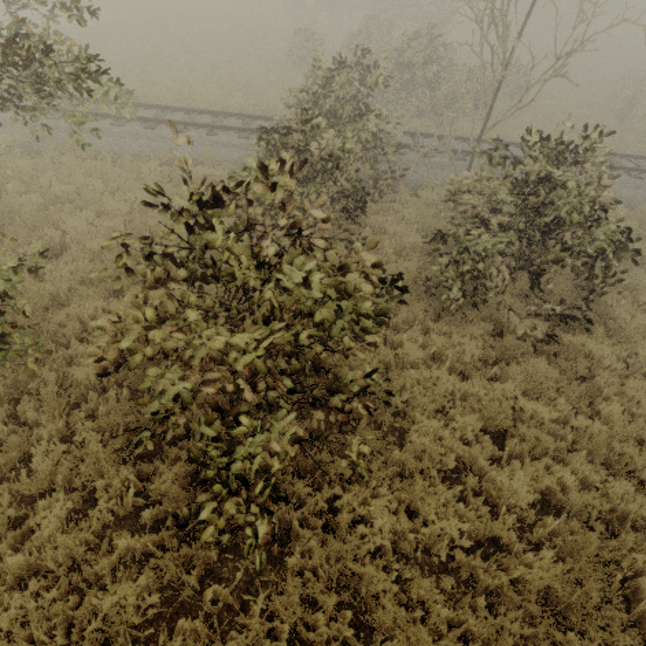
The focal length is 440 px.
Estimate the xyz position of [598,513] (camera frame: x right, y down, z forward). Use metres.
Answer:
(3.70, 2.58, 6.29)

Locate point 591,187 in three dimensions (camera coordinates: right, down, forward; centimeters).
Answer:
(407, -208, 712)

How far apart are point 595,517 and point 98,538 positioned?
19.7 feet

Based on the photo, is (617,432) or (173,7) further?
(173,7)

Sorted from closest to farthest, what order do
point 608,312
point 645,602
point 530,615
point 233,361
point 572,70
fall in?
1. point 233,361
2. point 530,615
3. point 645,602
4. point 608,312
5. point 572,70

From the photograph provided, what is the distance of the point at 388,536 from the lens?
522 centimetres

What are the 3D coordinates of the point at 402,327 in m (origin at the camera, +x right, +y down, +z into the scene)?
(1.48, 0.08, 8.55)

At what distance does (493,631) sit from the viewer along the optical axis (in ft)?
15.4

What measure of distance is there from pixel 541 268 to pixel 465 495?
3.98m

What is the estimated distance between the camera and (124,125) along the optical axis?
44.0ft

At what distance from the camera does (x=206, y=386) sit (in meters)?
3.71

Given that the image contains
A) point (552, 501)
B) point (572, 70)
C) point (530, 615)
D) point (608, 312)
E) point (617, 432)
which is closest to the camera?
point (530, 615)

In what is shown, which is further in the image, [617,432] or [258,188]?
[617,432]

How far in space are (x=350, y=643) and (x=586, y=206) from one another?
22.5ft

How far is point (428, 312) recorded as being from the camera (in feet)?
29.0

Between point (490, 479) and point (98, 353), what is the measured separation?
208 inches

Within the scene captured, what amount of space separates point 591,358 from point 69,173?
13012 mm

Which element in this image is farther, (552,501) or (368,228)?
(368,228)

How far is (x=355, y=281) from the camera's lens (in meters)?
3.85

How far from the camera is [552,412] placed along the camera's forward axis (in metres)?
6.88

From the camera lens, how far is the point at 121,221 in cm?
907

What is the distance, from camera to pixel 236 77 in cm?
2146

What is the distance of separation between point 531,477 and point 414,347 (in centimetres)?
255
